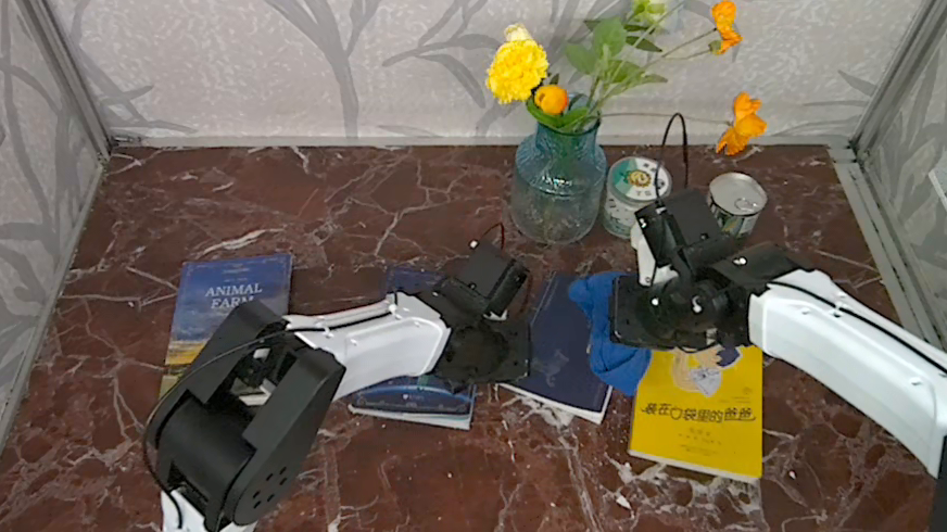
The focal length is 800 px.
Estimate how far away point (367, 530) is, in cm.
86.6
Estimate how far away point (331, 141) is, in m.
1.253
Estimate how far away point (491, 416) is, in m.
0.953
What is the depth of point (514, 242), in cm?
111.7
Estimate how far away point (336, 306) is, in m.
1.055
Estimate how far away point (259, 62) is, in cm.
116.4
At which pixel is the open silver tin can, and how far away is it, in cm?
(733, 206), 109.0 cm
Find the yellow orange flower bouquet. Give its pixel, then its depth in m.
(609, 53), 0.946 m
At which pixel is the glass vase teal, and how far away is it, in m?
(555, 185), 1.030 m
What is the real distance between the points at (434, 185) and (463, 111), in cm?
13.4
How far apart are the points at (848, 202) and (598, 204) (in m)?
0.387
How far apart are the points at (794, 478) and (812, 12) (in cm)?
62.4
